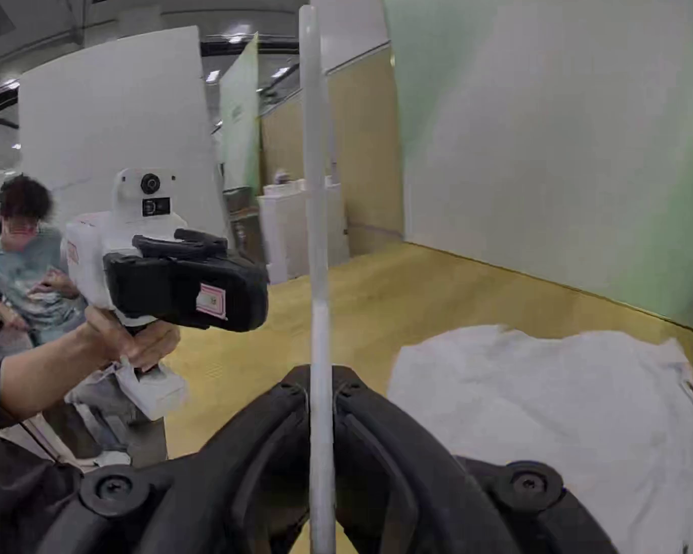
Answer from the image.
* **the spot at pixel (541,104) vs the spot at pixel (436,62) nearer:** the spot at pixel (541,104)
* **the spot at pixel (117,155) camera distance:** 111.9 cm
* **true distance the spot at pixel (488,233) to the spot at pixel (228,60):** 629.1 cm
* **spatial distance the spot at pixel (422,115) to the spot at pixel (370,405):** 84.0 cm
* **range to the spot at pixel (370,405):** 8.4 cm
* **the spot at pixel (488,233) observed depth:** 69.0 cm
